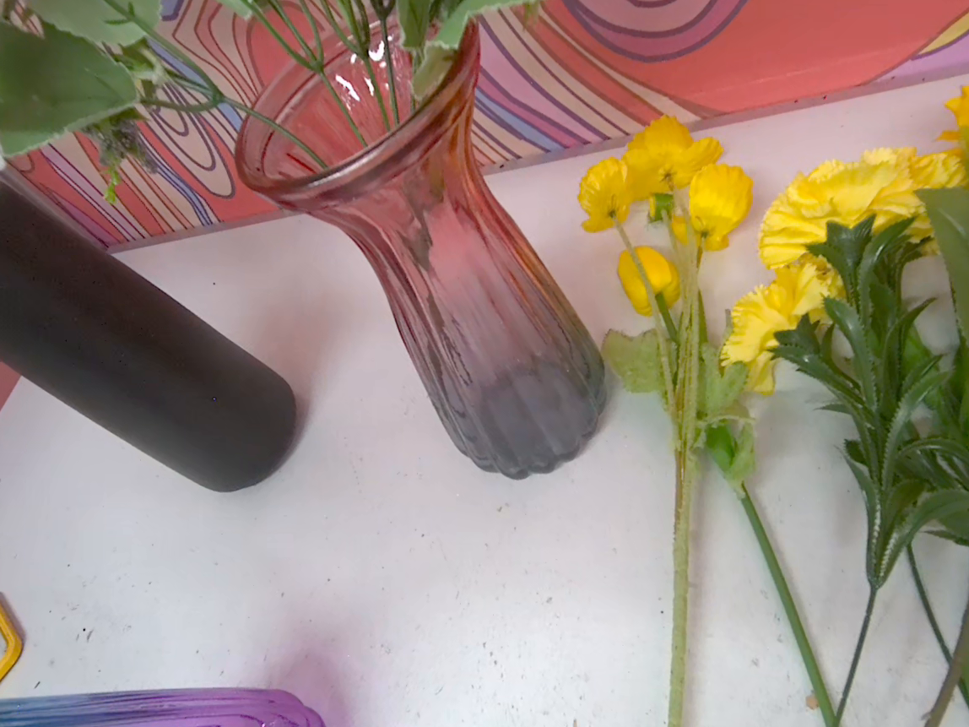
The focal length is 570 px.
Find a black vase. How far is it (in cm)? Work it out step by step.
Pixel: (33, 290)
Opposite edges: (65, 403), (146, 281)
Size in the image = √((146 − 65)² + (403 − 281)²) = 146 px
Physical size ≈ 8.7 cm
Depth = focal length × physical size ÷ size in the image = 570 × 8.7 ÷ 146 = 34.0 cm
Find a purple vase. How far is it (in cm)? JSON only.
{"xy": [500, 344], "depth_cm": 28.2}
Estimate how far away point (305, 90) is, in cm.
22.8
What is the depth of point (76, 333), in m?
0.331
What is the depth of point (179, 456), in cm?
41.3
